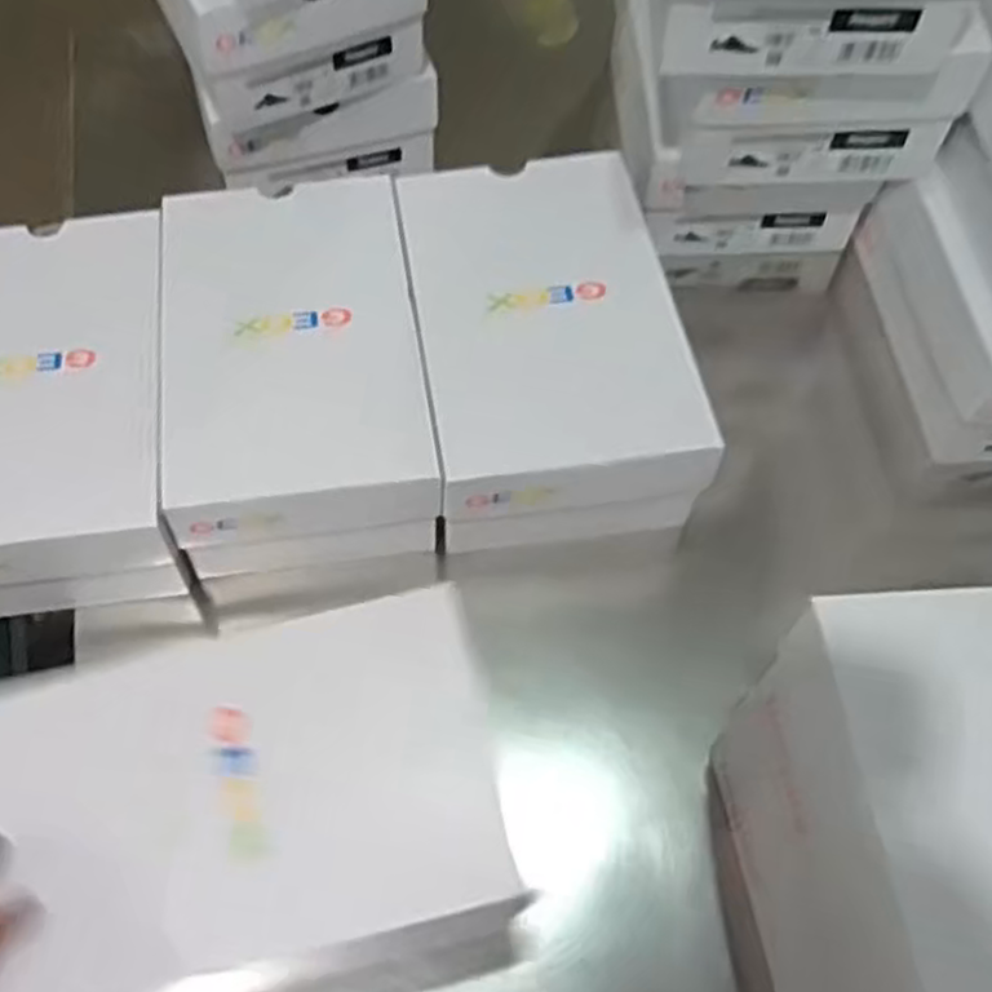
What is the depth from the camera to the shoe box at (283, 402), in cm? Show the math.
Edges: (301, 184), (301, 566)
Actual size across the line of sight ≈ 28.9 cm
Size in pixels = 566 - 184 = 382 px
Focal length ≈ 960 px
Distance from the camera = focal length × actual size / size in pixels = 960 × 28.9 / 382 = 72.6 cm
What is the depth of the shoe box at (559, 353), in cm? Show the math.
Edges: (533, 161), (585, 543)
Actual size across the line of sight ≈ 28.3 cm
Size in pixels = √((585 - 533)² + (543 - 161)²) = 386 px
Distance from the camera = focal length × actual size / size in pixels = 960 × 28.3 / 386 = 70.4 cm
